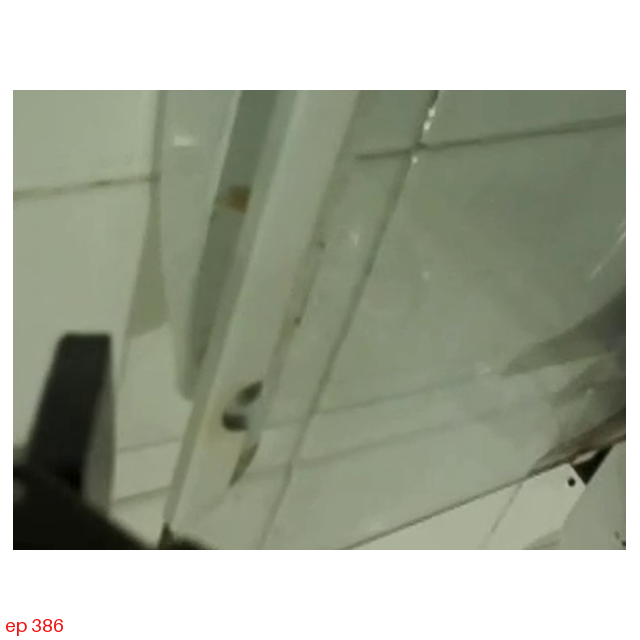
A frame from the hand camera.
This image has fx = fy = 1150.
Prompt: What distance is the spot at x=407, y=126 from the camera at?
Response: roughly 9.7 in

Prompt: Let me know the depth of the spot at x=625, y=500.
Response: roughly 14.7 in

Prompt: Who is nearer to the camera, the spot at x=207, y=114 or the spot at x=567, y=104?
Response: the spot at x=207, y=114

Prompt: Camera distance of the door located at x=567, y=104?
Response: roughly 10.6 in

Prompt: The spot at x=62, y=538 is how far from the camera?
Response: roughly 4.2 in

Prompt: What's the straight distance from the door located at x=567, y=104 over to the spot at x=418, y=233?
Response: roughly 1.8 in

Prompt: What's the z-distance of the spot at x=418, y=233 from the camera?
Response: roughly 10.9 in

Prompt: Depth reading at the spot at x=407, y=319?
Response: roughly 11.8 in

